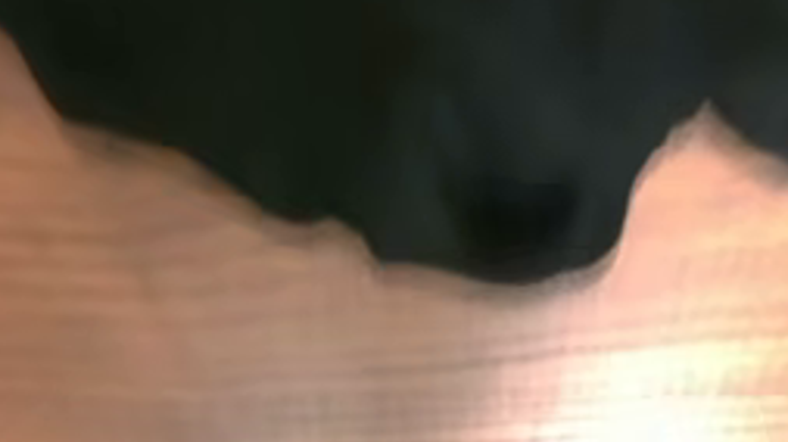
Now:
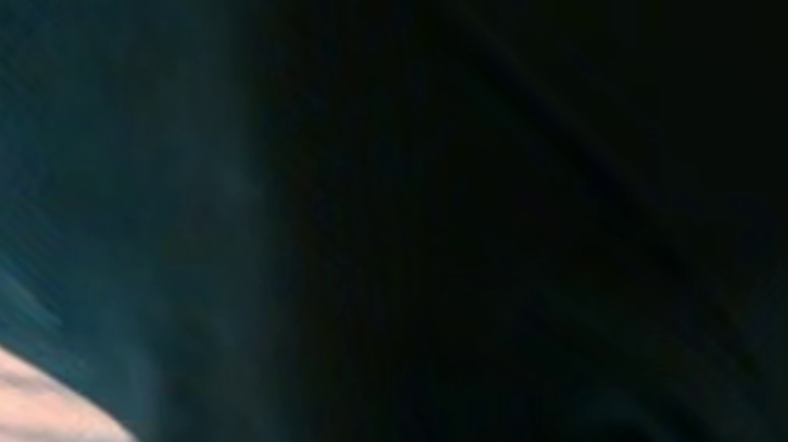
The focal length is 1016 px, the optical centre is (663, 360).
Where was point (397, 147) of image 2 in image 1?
[367, 133]
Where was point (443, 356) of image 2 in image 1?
[404, 217]
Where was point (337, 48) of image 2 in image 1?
[336, 99]
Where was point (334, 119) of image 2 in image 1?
[340, 128]
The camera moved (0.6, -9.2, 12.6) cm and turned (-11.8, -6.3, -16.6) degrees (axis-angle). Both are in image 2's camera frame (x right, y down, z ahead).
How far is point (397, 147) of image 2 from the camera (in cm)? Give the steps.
Same point in image 1: (367, 133)
Lens distortion: small
Without the rotation = (367, 133) rotated by (11.8, 6.3, 16.6) degrees = (577, -156)
Parallax in y = -156 - 147 = -303 px
Pixels from centre = -156 - 360 = -516 px
Depth = (focal length · move down - pixels from centre · move ahead) / parallax = (1016 · (-9.2) - (-516) · 12.6) / (-303) = (-9347.2 - (-6501.6)) / (-303) = -2845.6 / (-303) = 9.4 cm
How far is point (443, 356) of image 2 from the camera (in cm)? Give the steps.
Same point in image 1: (404, 217)
Lens distortion: small
Without the rotation = (404, 217) rotated by (11.8, 6.3, 16.6) degrees = (592, -54)
Parallax in y = -54 - 356 = -410 px
Pixels from centre = -54 - 360 = -414 px
Depth = (focal length · move down - pixels from centre · move ahead) / parallax = (1016 · (-9.2) - (-414) · 12.6) / (-410) = (-9347.2 - (-5216.4)) / (-410) = -4130.8 / (-410) = 10.1 cm
